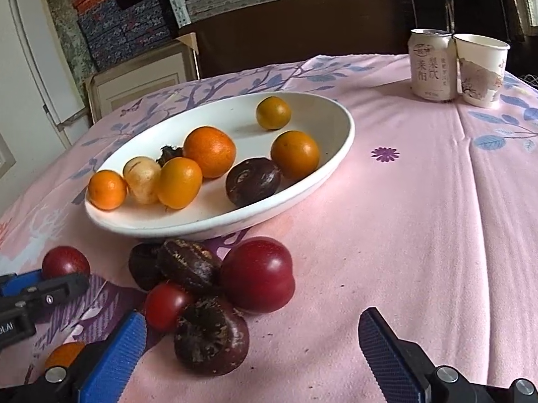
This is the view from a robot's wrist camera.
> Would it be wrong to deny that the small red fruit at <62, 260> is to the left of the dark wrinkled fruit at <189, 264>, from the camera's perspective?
yes
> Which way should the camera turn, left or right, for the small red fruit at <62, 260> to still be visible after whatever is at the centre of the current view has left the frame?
left
